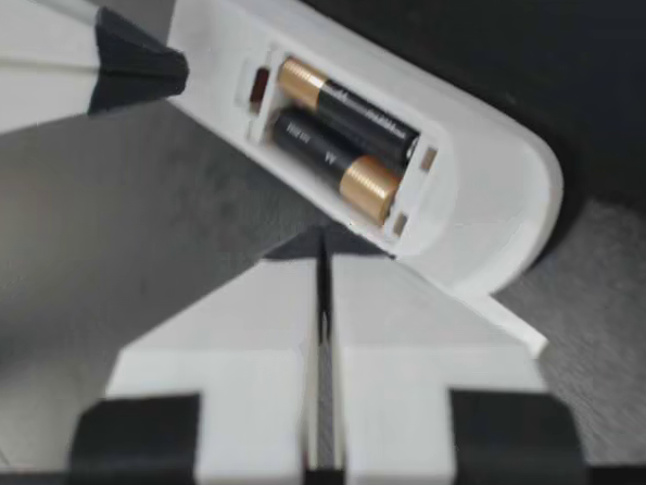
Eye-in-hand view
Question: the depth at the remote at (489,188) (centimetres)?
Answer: approx. 16.8 cm

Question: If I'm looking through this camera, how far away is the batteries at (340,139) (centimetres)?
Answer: approx. 19.6 cm

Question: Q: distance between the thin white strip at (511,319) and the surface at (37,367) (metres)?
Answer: approx. 0.306 m

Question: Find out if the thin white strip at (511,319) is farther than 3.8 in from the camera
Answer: yep

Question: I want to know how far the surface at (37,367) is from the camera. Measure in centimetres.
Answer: approx. 40.0 cm

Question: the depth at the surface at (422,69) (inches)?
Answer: approx. 7.7 in

